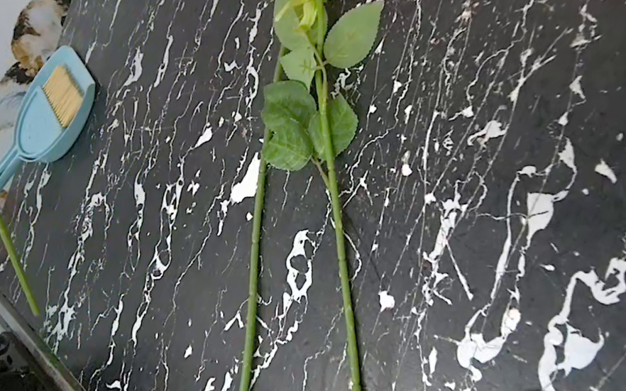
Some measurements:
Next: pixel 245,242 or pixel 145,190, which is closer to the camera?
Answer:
pixel 245,242
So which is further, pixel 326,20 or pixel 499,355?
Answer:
pixel 326,20
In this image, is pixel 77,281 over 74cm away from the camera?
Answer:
nope
